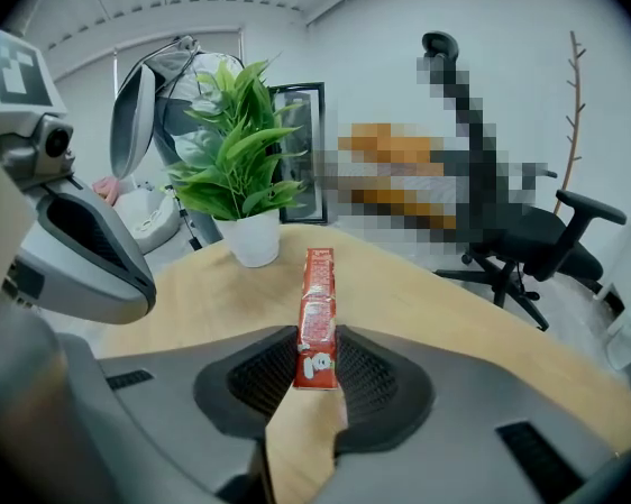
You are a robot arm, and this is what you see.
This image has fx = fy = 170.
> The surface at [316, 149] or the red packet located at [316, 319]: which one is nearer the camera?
red packet located at [316, 319]
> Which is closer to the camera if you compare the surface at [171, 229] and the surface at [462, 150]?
surface at [462, 150]
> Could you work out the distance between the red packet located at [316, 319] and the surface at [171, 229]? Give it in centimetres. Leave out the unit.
201.4
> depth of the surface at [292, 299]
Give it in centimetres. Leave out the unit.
22.7
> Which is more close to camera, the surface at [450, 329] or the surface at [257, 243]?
surface at [450, 329]
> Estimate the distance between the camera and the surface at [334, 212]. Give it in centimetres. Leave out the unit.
162.5
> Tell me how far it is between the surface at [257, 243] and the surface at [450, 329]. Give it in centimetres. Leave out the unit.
28.8
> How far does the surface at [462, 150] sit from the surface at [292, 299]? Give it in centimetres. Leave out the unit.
177.2
